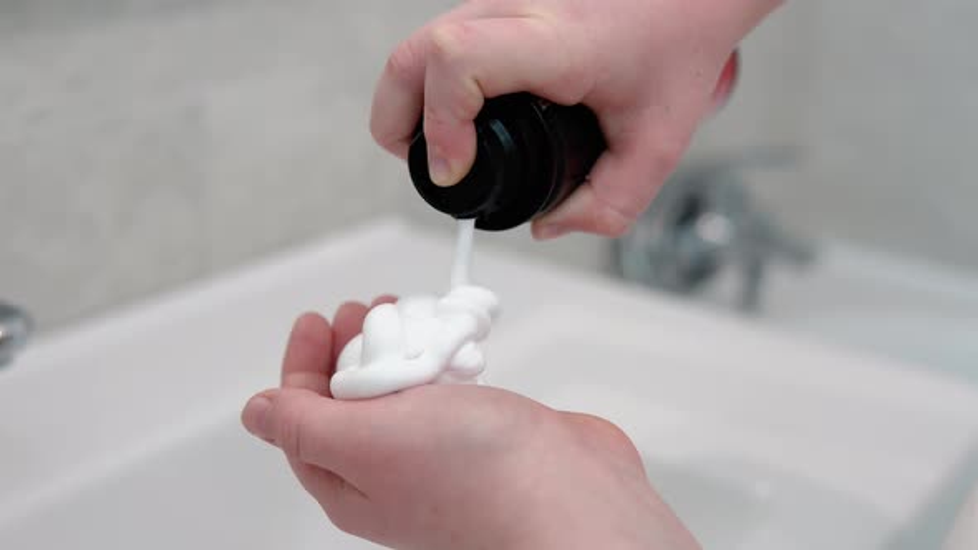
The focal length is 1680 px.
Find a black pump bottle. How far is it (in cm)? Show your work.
Location: (516, 161)
Edges: (426, 201), (599, 126)
Span in pixels = √((599 - 426)² + (201 - 126)²) = 189 px
Real span ≈ 7.1 cm
Depth = focal length × real span / span in pixels = 1680 × 7.1 / 189 = 63.1 cm
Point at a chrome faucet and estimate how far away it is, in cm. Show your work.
Location: (706, 236)
Edges: (615, 244), (808, 242)
Span in pixels = √((808 - 615)² + (244 - 242)²) = 193 px
Real span ≈ 14.6 cm
Depth = focal length × real span / span in pixels = 1680 × 14.6 / 193 = 127.1 cm
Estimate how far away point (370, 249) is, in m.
0.953
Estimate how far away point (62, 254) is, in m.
0.821
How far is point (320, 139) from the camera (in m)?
0.950
